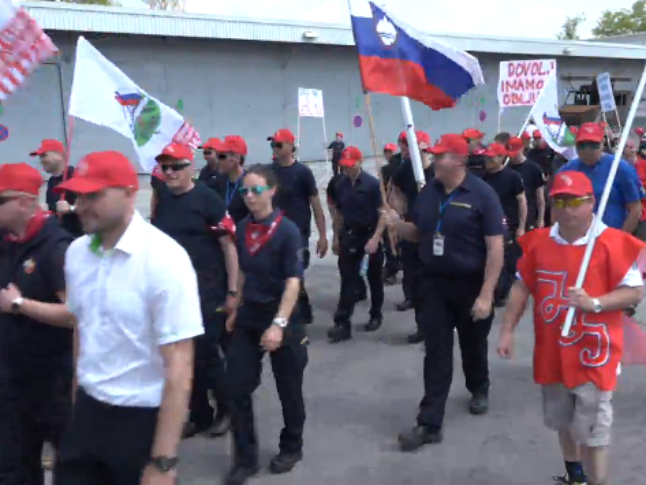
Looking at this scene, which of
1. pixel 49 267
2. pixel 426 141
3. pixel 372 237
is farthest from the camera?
pixel 426 141

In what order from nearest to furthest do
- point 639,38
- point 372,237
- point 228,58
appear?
point 372,237 < point 228,58 < point 639,38

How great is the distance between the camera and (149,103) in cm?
630

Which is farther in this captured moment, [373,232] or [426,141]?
[426,141]

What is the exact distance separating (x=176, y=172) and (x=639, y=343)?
2.87m

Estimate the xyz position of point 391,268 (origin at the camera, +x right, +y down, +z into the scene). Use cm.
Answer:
(86, 33, 998)

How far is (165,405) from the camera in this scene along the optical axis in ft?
8.46

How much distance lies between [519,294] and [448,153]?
121 cm

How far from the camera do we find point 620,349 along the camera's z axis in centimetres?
381

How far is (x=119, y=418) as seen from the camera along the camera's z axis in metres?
2.67

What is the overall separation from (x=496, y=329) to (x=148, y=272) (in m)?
5.59

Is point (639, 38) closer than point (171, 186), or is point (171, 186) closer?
point (171, 186)

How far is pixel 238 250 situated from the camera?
15.7ft

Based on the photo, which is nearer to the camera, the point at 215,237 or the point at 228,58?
the point at 215,237

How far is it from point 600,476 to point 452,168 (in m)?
1.99

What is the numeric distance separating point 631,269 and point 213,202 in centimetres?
253

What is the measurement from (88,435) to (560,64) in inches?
1213

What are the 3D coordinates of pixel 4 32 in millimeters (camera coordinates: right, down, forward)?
(-1557, -1029, 3825)

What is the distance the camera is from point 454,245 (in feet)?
16.3

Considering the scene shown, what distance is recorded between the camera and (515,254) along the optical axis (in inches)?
338

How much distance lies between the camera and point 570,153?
465 inches

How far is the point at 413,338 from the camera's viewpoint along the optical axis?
723 centimetres

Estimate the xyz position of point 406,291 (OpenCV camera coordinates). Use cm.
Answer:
(89, 53, 851)
